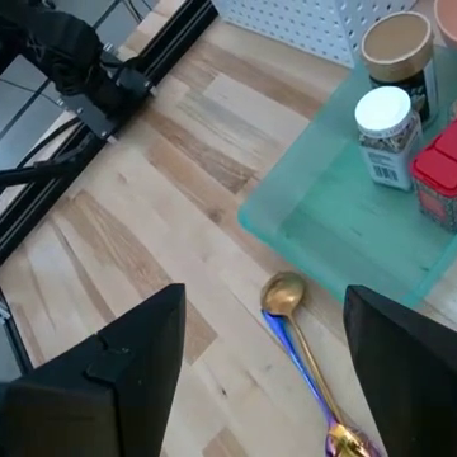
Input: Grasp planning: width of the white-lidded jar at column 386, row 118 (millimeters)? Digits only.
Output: 52
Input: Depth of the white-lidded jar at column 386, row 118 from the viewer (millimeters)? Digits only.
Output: 339
